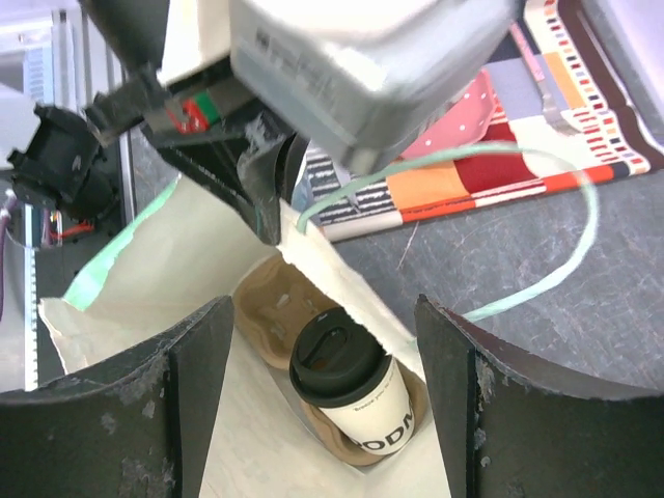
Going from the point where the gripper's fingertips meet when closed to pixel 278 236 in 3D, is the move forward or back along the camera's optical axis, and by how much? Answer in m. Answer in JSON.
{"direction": "forward", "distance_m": 0.067}

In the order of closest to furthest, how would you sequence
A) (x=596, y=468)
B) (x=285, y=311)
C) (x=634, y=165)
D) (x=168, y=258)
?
(x=596, y=468)
(x=168, y=258)
(x=285, y=311)
(x=634, y=165)

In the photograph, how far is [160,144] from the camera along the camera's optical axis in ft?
0.579

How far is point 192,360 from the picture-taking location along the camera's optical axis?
105 mm

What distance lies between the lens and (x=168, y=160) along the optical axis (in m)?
0.189

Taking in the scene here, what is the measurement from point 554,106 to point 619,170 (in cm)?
12.0

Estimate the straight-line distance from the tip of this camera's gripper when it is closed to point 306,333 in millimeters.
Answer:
197

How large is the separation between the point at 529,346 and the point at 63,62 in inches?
27.72

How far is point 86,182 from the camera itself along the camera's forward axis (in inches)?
16.91

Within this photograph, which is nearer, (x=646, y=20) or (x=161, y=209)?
(x=161, y=209)

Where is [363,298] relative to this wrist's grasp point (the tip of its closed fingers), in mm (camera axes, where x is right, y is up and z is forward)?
(18, -2, 44)

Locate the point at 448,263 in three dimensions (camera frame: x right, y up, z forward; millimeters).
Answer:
(141, -16, 481)

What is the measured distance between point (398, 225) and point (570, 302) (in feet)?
0.715

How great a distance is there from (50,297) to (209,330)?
0.440 metres

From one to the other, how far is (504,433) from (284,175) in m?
0.131

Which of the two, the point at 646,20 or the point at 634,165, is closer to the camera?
the point at 634,165

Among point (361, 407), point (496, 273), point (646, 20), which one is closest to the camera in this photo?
point (361, 407)

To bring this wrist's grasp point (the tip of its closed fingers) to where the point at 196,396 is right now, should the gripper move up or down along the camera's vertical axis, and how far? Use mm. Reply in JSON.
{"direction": "down", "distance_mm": 18}

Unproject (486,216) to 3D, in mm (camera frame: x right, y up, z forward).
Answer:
(192, 41, 499)

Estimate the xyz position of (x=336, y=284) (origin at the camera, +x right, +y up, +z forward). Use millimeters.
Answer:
(3, -17, 203)

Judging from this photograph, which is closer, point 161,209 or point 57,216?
point 161,209

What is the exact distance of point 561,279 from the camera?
0.470 metres

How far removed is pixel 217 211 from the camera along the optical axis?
256 millimetres

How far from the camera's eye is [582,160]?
52.0 cm

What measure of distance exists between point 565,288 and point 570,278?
0.015 metres

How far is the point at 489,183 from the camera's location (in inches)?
19.85

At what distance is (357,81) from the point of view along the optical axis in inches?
2.48
